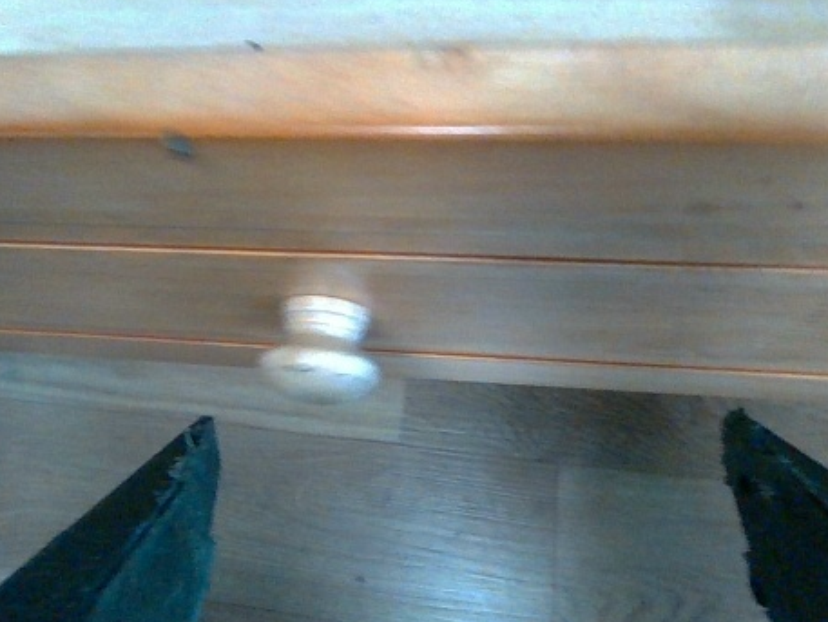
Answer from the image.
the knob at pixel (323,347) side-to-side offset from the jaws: Left: 2.4 cm
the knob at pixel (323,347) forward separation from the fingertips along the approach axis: 4.4 cm
